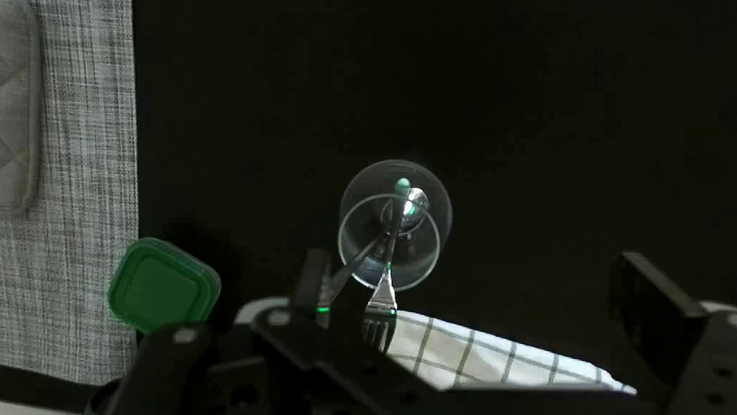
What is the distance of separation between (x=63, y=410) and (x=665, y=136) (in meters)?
0.653

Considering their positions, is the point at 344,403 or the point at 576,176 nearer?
the point at 344,403

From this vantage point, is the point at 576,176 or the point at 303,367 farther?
the point at 576,176

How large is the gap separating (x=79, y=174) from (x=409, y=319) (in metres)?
0.335

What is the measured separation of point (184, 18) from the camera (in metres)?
0.442

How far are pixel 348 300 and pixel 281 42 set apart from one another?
0.776 feet

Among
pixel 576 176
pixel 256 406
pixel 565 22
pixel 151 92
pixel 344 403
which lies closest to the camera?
pixel 344 403

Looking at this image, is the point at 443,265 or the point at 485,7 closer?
the point at 485,7

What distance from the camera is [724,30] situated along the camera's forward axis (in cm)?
39.3

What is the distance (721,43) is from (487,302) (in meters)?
0.274

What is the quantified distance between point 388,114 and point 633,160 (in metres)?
0.204

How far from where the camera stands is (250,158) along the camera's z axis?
0.466 metres

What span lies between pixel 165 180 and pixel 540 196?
33.6 centimetres

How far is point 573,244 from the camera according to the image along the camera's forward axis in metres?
0.447

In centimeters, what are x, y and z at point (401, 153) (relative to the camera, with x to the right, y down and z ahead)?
(2.8, -4.6, 44.7)

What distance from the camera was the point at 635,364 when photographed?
1.533 ft

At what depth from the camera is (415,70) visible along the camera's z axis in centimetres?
42.9

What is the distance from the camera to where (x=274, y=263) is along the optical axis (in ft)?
1.604

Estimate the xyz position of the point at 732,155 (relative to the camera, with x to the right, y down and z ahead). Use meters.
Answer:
(0.290, -0.041, 0.415)

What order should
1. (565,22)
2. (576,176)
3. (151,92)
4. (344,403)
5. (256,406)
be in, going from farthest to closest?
1. (151,92)
2. (576,176)
3. (565,22)
4. (256,406)
5. (344,403)

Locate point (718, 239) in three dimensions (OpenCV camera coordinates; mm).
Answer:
(291, 26, 432)

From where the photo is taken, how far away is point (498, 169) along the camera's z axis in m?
0.440

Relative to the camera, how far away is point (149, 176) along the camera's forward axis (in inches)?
18.96
